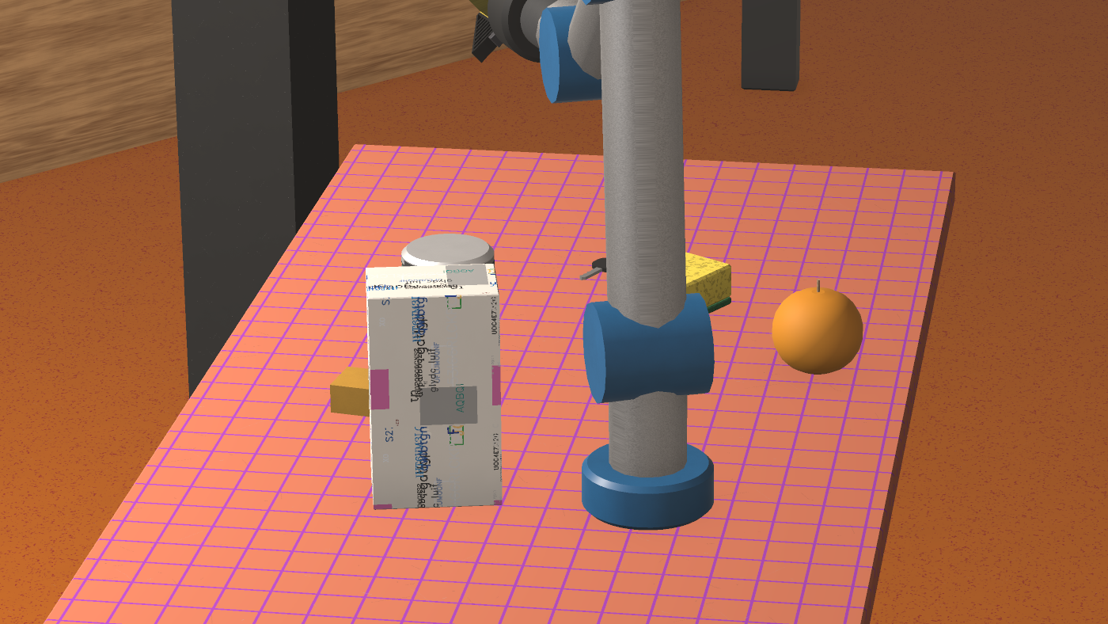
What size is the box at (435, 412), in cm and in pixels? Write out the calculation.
True size ≈ 18.0 cm
Opposite edges: (431, 265), (438, 507)
Size in the image = sqrt((438 - 431)^2 + (507 - 265)^2) = 242 px
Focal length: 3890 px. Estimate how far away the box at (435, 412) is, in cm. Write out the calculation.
Depth = focal length * true size / size in the image = 3890 * 18.0 / 242 = 289.3 cm
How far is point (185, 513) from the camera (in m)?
2.893
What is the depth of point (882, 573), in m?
4.596
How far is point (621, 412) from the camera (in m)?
2.851
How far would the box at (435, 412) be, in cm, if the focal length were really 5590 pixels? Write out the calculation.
Depth = focal length * true size / size in the image = 5590 * 18.0 / 242 = 415.8 cm
